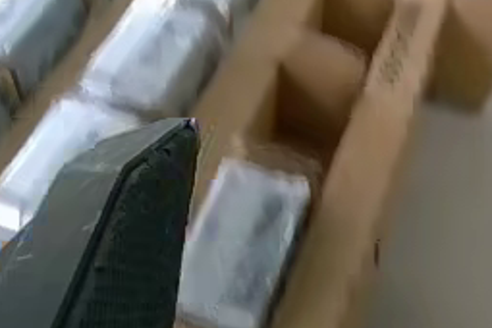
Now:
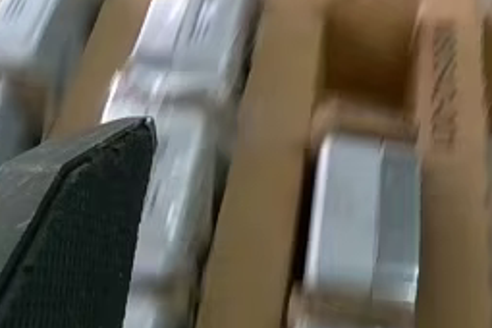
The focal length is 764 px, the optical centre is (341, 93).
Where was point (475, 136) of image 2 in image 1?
[413, 82]
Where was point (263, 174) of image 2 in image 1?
[241, 72]
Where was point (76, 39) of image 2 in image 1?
out of view
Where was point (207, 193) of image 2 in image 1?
[195, 71]
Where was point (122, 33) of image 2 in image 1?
out of view
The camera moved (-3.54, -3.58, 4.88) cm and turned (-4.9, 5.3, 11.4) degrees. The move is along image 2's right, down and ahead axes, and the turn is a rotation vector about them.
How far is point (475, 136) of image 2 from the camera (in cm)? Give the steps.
Match in image 1: (413, 82)
Lens distortion: small
Without the rotation = (413, 82) rotated by (4.9, -5.3, -11.4) degrees = (333, 10)
Shift in x = 333 - 475 = -142 px
Pixels from centre = 333 - 341 = -8 px
Depth = (focal length * move right - pixels from centre * move ahead) / shift = (764 * (-3.54) - (-8) * 4.88) / (-142) = (-2704.56 - (-39.04)) / (-142) = -2665.52 / (-142) = 18.8 cm
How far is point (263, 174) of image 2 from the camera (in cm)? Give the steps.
Match in image 1: (241, 72)
Lens distortion: small
Without the rotation = (241, 72) rotated by (4.9, -5.3, -11.4) degrees = (159, 34)
Shift in y = 34 - 174 = -140 px
Pixels from centre = 34 - 93 = -59 px
Depth = (focal length * move down - pixels from centre * move ahead) / shift = (764 * (-3.58) - (-59) * 4.88) / (-140) = (-2735.12 - (-287.92)) / (-140) = -2447.2 / (-140) = 17.5 cm
